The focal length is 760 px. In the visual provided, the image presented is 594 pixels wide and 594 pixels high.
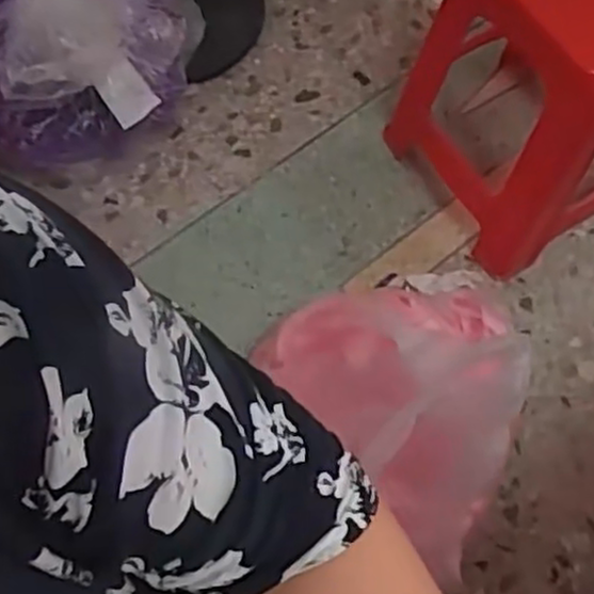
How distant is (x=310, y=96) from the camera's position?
4.555 ft

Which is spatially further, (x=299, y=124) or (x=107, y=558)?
(x=299, y=124)

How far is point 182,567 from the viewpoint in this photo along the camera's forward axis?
1.074ft

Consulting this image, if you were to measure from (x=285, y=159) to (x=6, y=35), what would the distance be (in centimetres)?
48.0

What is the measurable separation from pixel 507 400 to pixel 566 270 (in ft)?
1.561

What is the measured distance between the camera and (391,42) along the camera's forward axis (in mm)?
1446

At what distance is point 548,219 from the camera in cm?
115.9

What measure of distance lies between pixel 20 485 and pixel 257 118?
1.172 meters

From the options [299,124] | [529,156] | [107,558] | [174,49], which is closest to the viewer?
[107,558]

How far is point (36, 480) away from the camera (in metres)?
0.254

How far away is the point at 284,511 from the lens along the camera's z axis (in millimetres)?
335

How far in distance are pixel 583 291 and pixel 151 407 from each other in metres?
1.112

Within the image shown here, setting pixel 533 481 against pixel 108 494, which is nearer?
pixel 108 494

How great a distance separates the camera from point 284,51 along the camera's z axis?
142.5 centimetres

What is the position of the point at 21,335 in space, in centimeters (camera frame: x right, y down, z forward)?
(-8.3, 1.1, 23.4)

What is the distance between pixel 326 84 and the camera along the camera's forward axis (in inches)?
55.00

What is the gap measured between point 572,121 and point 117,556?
35.88 inches

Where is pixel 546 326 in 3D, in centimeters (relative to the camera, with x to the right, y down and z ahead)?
(41.3, 4.9, 123.3)

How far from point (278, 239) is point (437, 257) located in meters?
0.272

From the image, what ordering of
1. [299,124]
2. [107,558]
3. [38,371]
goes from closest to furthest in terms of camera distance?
[38,371] < [107,558] < [299,124]

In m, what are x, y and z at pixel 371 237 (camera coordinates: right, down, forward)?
(0.128, -0.102, 1.285)

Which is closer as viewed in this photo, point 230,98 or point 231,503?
point 231,503

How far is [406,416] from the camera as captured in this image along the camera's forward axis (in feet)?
2.894
